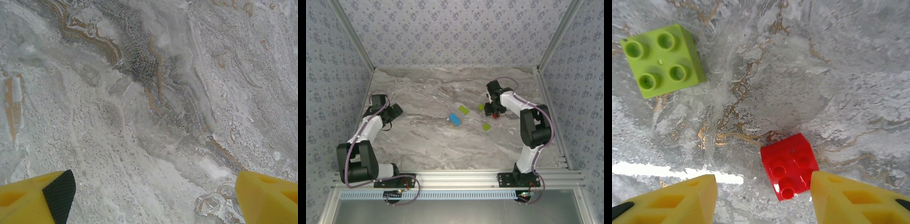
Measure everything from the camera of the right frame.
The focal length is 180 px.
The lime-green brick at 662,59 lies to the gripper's left.
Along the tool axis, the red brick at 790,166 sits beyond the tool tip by 1.8 cm.
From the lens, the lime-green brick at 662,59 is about 9.3 cm away.
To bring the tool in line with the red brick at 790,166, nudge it right.
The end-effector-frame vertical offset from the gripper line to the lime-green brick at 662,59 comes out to 5.6 cm up.
